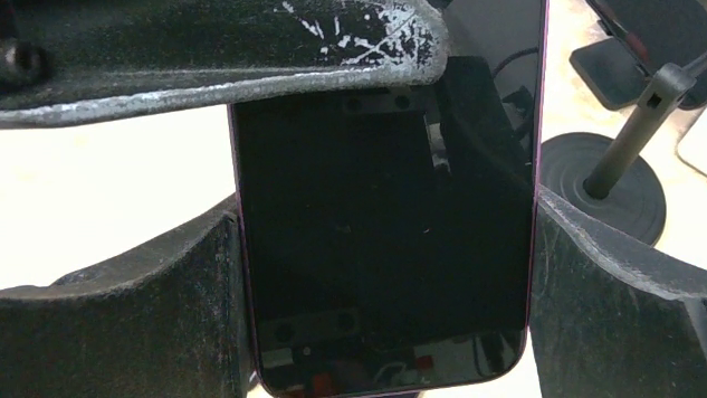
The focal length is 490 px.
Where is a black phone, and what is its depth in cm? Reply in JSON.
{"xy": [385, 173], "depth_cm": 11.3}
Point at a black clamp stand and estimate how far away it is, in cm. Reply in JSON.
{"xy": [596, 169], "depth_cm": 34.4}
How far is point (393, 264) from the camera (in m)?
0.12
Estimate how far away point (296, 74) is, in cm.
8.7
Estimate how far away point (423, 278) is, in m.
0.12
